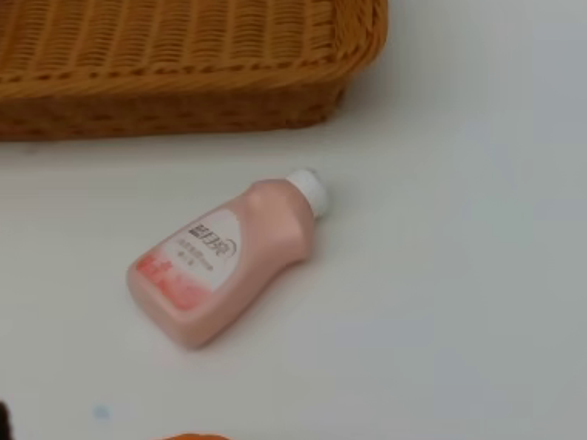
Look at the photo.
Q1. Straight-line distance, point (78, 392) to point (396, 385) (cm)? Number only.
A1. 15.0

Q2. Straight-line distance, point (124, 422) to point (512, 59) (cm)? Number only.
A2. 32.3

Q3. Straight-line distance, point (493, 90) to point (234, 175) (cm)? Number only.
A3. 16.7

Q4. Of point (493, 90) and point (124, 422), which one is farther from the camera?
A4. point (493, 90)

